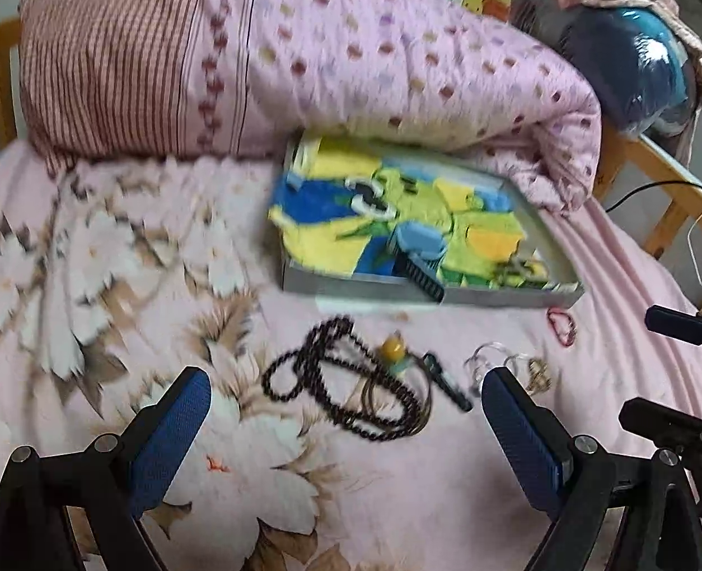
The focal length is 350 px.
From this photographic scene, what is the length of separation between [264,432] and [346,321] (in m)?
0.110

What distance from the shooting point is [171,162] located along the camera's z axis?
353 mm

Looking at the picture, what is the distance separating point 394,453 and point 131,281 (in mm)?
234

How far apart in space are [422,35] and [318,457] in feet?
1.555

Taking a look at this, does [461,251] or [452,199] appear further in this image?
[452,199]

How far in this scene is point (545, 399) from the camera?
26.3cm

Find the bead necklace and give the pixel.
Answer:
[342,390]

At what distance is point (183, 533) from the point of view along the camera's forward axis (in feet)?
0.436

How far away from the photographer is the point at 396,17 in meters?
0.346

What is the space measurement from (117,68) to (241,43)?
5.40 inches

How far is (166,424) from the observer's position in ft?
0.260

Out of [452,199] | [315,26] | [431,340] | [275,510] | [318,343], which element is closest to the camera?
[275,510]

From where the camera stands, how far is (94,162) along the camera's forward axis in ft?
1.038

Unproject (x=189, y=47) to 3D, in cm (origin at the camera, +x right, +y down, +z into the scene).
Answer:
(-16.4, -24.1, 26.1)

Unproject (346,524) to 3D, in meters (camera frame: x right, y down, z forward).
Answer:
(-0.002, 0.137, 0.162)

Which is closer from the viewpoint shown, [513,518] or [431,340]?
[513,518]

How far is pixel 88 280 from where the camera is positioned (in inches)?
8.56

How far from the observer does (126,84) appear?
0.844 ft
